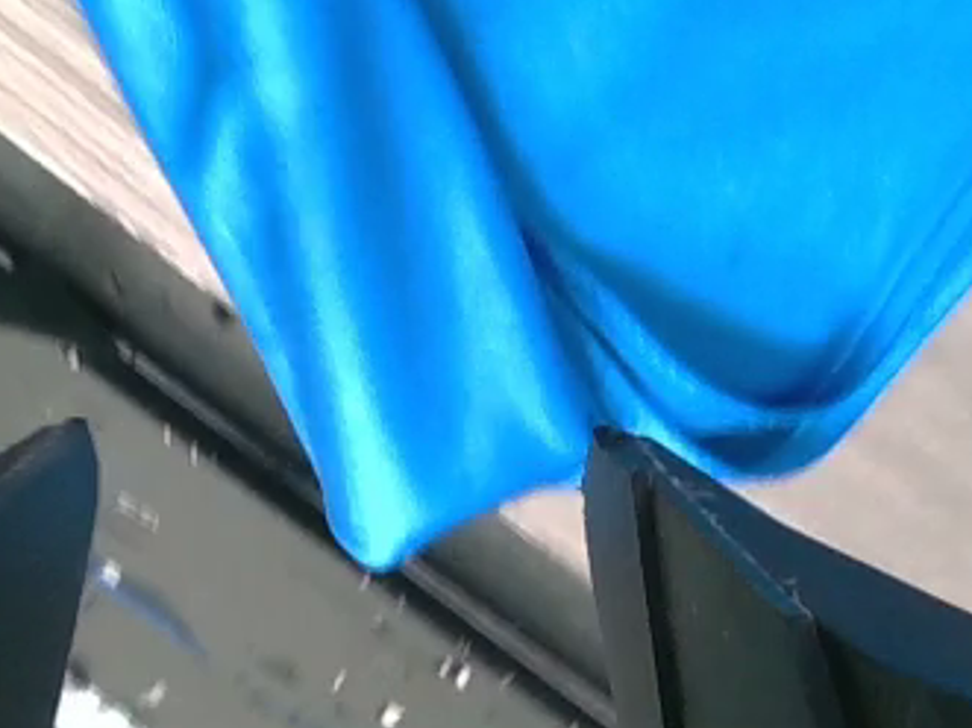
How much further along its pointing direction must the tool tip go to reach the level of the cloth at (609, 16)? About 8.7 cm.
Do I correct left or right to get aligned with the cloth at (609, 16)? Easy: right.
